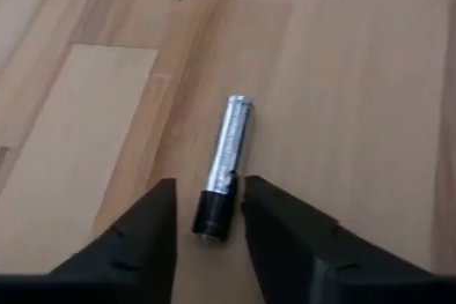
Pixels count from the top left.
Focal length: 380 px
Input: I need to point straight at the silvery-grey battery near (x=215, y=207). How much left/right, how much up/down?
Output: Right by 0.2 centimeters, down by 0.2 centimeters.
